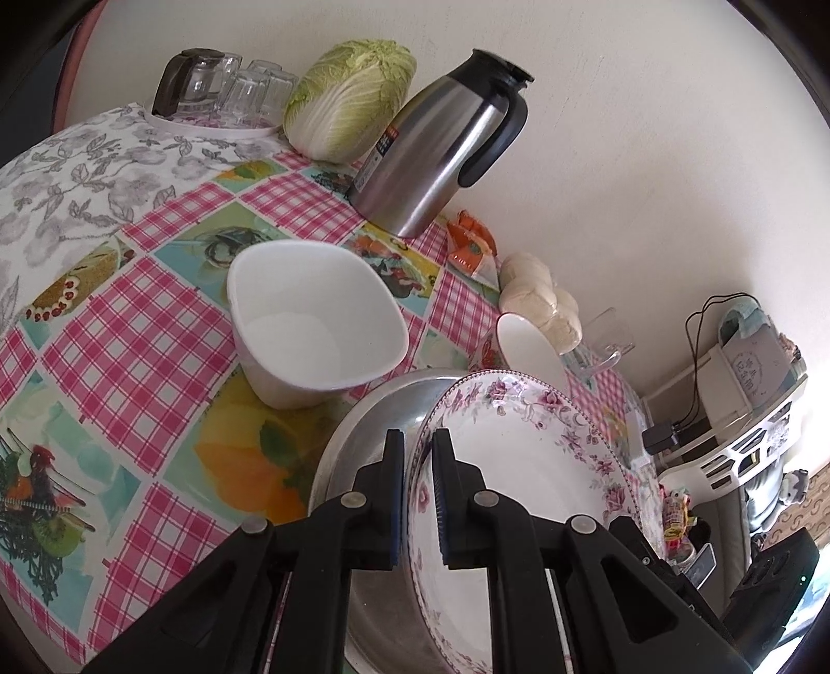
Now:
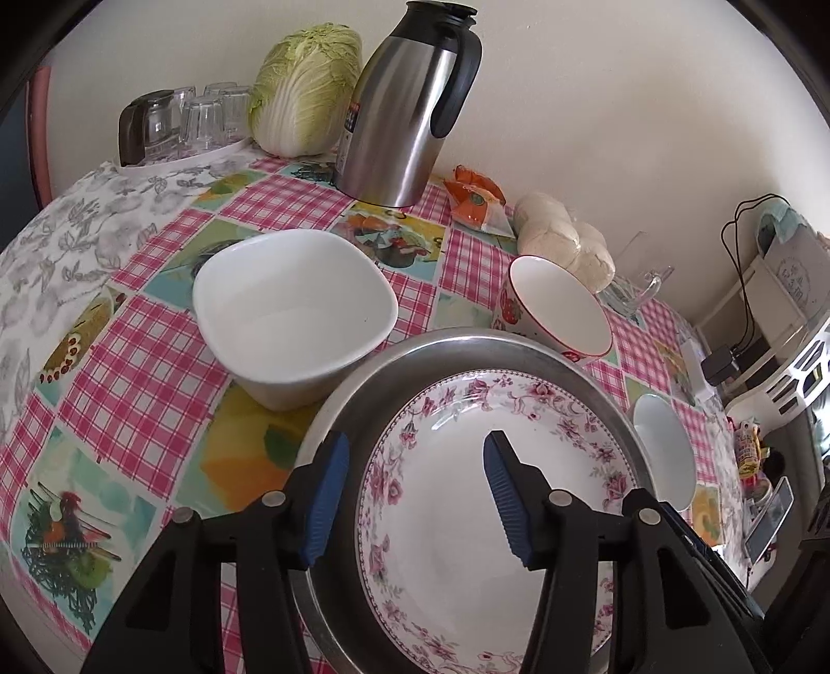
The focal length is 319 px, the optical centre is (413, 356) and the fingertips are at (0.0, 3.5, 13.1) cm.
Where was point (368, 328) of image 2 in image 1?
[377, 357]
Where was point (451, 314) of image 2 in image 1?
[434, 351]
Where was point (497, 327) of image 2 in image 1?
[474, 370]
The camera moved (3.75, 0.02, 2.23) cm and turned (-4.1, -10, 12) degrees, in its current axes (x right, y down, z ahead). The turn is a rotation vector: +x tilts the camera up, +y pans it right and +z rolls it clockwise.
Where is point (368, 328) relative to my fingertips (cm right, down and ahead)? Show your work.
Match in image 1: (377, 357)
Lens distortion: small
With the camera's turn undone = (377, 357) rotated by (4.1, 10, -12) degrees = (431, 336)
Disparity in x = 431 − 368 = 63 px
Pixels from centre = 431 − 413 = 18 px
Depth = (focal length × move right − pixels from centre × move ahead) / disparity = (319 × 3.75 − 18 × 2.23) / 63 = (1196.25 − 40.14) / 63 = 1156.11 / 63 = 18.4 cm
Right of the camera = (x − centre x) × depth / focal length = (368 − 413) × 18.4 / 319 = -2.6 cm
Down from the camera = (y − centre y) × depth / focal length = (328 − 356) × 18.4 / 319 = -1.6 cm
From the fingertips = (right, down, depth) − fingertips = (-2.6, -1.6, 18.4) − (0.0, 3.5, 13.1) = (-2.6, -5.1, 5.3) cm
Would closing now pinch that exact spot? no
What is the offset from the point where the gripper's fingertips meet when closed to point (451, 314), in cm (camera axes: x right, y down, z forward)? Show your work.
Match in image 1: (434, 351)
Lens distortion: small
With the camera's turn undone = (434, 351) rotated by (4.1, 10, -12) degrees = (487, 317)
Disparity in x = 487 − 451 = 36 px
Pixels from centre = 487 − 413 = 74 px
Depth = (focal length × move right − pixels from centre × move ahead) / disparity = (319 × 3.75 − 74 × 2.23) / 36 = (1196.25 − 165.02) / 36 = 1031.23 / 36 = 28.6 cm
Right of the camera = (x − centre x) × depth / focal length = (451 − 413) × 28.6 / 319 = 3.4 cm
Down from the camera = (y − centre y) × depth / focal length = (314 − 356) × 28.6 / 319 = -3.8 cm
From the fingertips = (right, down, depth) − fingertips = (3.4, -3.8, 28.6) − (0.0, 3.5, 13.1) = (3.4, -7.3, 15.5) cm
Would closing now pinch that exact spot? no
